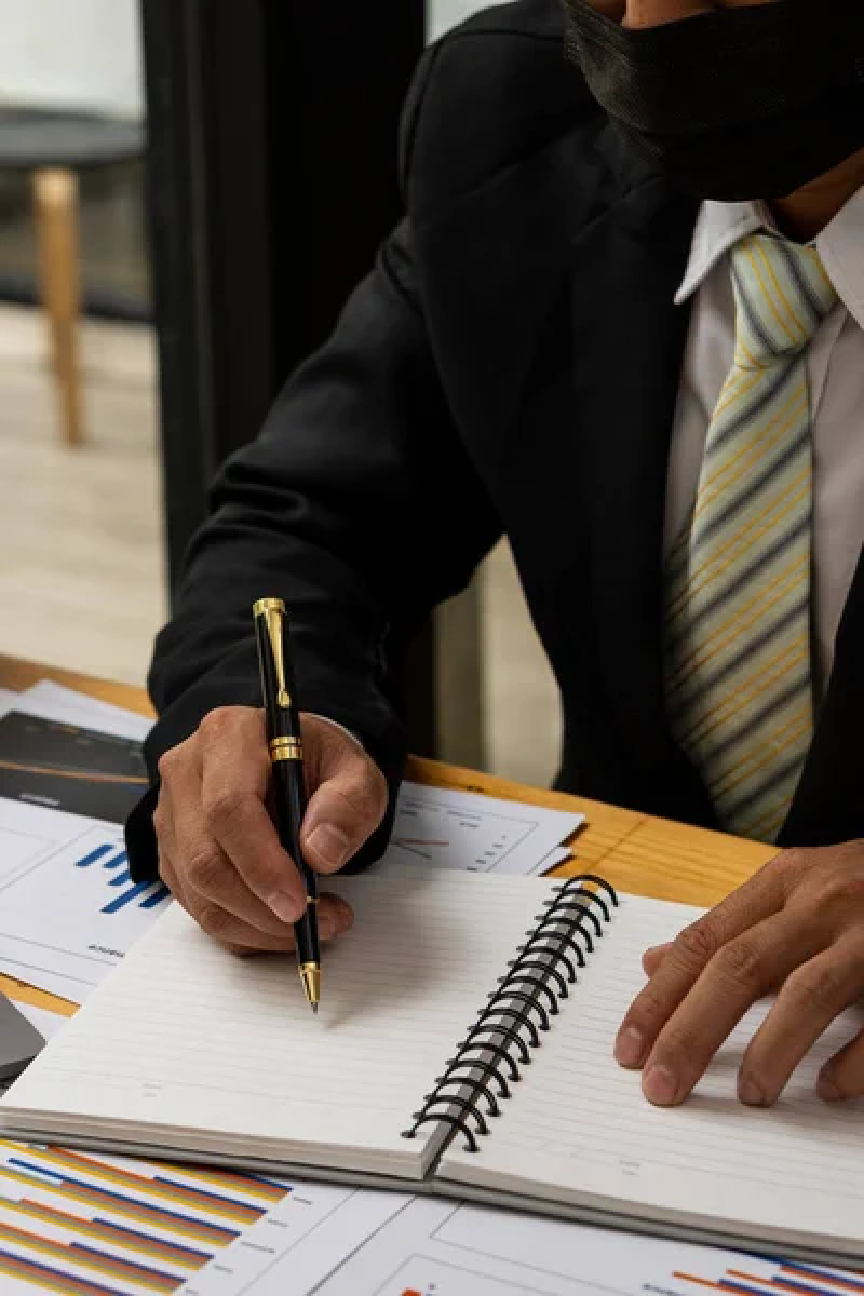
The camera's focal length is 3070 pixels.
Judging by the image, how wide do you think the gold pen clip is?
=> 0.4 centimetres.
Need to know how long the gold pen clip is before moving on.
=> 3.8 centimetres.
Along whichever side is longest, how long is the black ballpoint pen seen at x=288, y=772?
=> 13.6 centimetres.
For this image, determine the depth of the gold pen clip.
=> 102.9 centimetres.
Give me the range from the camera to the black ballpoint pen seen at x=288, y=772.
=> 99.7 centimetres.
